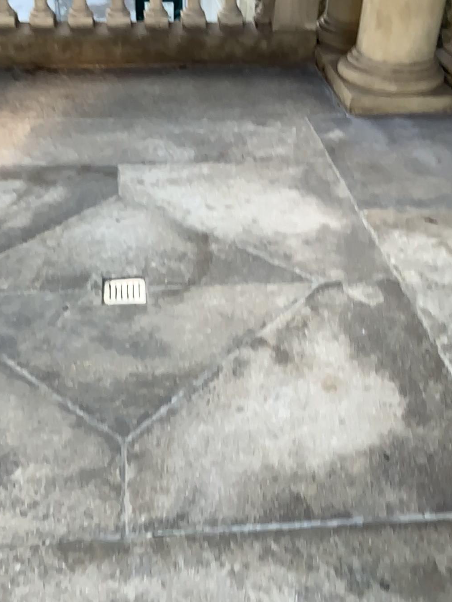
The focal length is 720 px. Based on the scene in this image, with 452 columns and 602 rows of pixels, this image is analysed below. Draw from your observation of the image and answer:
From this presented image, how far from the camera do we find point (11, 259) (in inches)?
101

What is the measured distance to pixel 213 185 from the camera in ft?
10.2

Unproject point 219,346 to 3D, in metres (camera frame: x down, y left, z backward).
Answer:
(0.14, 0.02, -2.26)

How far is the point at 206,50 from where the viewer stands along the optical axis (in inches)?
170

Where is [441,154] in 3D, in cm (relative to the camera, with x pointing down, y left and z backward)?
(-71, -105, -351)

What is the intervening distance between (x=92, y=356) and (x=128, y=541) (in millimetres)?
666

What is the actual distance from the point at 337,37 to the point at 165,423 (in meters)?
3.06

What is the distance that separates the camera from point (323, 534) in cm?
172

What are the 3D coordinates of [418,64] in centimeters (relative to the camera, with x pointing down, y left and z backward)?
(-126, -102, -378)

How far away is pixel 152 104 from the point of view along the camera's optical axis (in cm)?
383

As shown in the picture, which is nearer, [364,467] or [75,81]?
[364,467]

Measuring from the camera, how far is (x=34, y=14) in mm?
4077

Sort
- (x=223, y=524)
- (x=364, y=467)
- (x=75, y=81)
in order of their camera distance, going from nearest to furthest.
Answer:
(x=223, y=524) → (x=364, y=467) → (x=75, y=81)

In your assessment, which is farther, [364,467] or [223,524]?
[364,467]

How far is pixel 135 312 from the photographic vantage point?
2.37 metres

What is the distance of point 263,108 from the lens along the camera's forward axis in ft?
12.6

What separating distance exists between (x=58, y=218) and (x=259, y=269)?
2.80 feet

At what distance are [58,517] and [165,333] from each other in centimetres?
74

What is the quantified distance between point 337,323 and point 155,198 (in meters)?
1.03

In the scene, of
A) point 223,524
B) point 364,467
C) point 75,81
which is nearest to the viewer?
point 223,524

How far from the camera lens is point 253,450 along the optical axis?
6.30 ft

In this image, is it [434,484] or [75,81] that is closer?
[434,484]

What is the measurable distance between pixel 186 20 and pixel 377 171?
1.72 m
